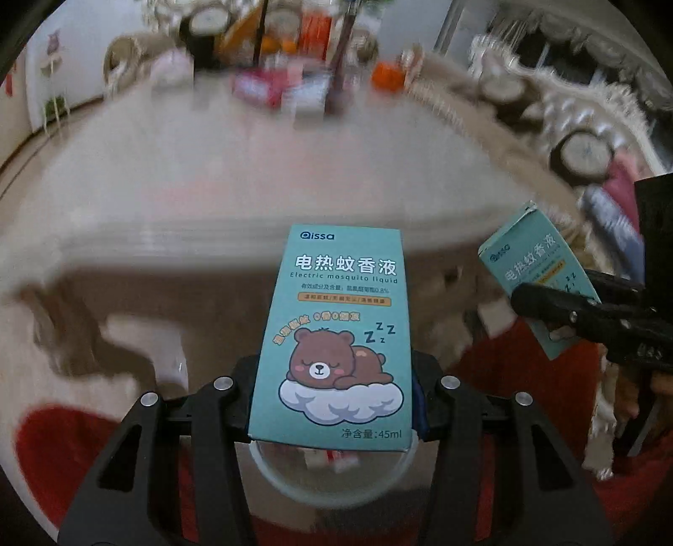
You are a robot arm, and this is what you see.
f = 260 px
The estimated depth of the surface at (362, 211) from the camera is 18.1 cm.
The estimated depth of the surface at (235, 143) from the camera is 20.9 cm.
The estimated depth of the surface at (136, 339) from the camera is 49.4 cm.
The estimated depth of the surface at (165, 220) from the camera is 13.6 cm.
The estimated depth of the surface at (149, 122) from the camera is 22.1 cm.
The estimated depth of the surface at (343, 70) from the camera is 54.7 cm.
